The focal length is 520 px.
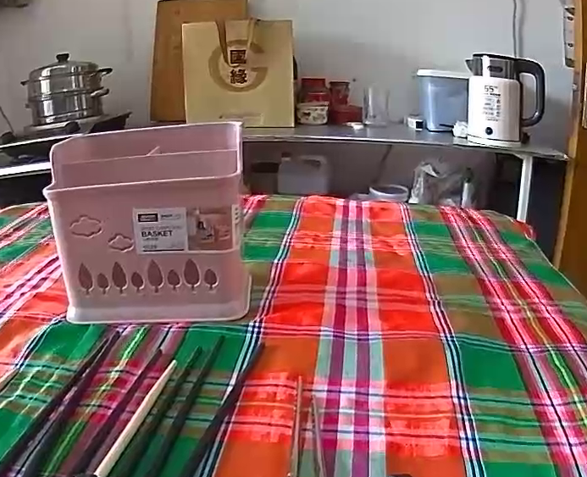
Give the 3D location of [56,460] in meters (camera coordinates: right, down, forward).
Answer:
(-0.125, 0.113, 0.236)

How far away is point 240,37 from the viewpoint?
140.5cm

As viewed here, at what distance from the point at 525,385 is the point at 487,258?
23.3cm

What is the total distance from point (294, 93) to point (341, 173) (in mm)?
363

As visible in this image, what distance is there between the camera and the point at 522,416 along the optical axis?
273 mm

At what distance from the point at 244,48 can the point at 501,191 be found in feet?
2.961

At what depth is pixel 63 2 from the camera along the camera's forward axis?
164.6 centimetres

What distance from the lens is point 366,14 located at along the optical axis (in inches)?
63.63

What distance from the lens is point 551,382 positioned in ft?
0.996

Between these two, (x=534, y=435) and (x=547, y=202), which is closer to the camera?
(x=534, y=435)

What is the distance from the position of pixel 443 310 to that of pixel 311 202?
32.9 cm

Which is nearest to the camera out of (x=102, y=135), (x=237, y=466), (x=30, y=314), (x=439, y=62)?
(x=237, y=466)

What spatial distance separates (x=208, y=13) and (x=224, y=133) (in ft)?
4.505

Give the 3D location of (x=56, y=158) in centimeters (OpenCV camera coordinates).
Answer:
(-18.6, -7.1, 38.8)

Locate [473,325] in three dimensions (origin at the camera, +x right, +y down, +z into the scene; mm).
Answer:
(136, 60, 373)

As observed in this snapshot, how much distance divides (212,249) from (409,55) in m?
1.483

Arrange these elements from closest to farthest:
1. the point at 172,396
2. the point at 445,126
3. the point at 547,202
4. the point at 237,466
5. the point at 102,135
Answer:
the point at 237,466 < the point at 172,396 < the point at 102,135 < the point at 547,202 < the point at 445,126

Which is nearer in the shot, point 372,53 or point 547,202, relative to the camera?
point 547,202

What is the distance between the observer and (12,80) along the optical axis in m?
1.721

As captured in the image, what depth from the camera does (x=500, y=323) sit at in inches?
15.04

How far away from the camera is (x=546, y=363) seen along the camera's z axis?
32.3 centimetres

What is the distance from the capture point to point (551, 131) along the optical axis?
160.7 cm

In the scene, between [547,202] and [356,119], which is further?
[356,119]
